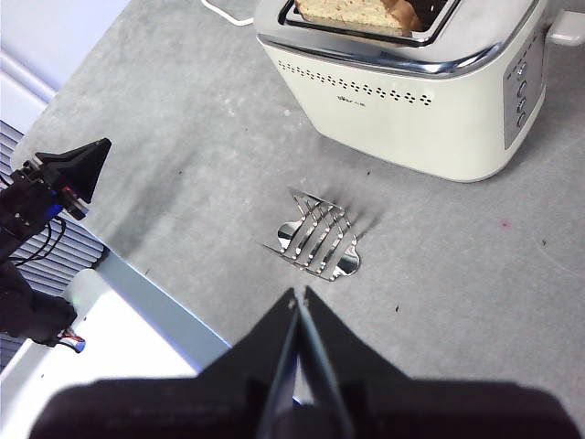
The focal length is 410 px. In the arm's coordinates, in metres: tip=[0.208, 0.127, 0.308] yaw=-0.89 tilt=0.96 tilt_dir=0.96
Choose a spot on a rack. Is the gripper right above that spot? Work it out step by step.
Rack: at (319, 234)
Spot straight below the gripper: (419, 415)
Error right in the image ≈ -0.086 m
Error up in the image ≈ 0.191 m
Image right, in the arm's axes = (cos(yaw), sin(yaw)) = (cos(-0.89), sin(-0.89)) = (0.629, -0.777)
Image up, in the arm's axes = (-sin(yaw), cos(yaw)) = (0.777, 0.629)
Move = error right × image right + error up × image up = -0.086 × (0.629, -0.777) + 0.191 × (0.777, 0.629) = (0.094, 0.187) m
Target = tip + move = (0.208, 0.127) + (0.094, 0.187) = (0.302, 0.314) m
Distance to move = √(0.094² + 0.187²) = 0.209 m
Lined up (within 0.02 m)? 0.209 ≥ 0.02, so no
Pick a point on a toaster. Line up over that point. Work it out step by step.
Toaster: at (411, 82)
Spot straight below the gripper: (419, 415)
Error right in the image ≈ 0.043 m
Error up in the image ≈ 0.210 m
Image right, in the arm's axes = (cos(yaw), sin(yaw)) = (cos(-0.89), sin(-0.89)) = (0.629, -0.777)
Image up, in the arm's axes = (-sin(yaw), cos(yaw)) = (0.777, 0.629)
Move = error right × image right + error up × image up = 0.043 × (0.629, -0.777) + 0.210 × (0.777, 0.629) = (0.190, 0.099) m
Target = tip + move = (0.208, 0.127) + (0.190, 0.099) = (0.398, 0.226) m
Distance to move = √(0.190² + 0.099²) = 0.214 m
Lined up before moving (within 0.02 m)? 0.214 ≥ 0.02, so no
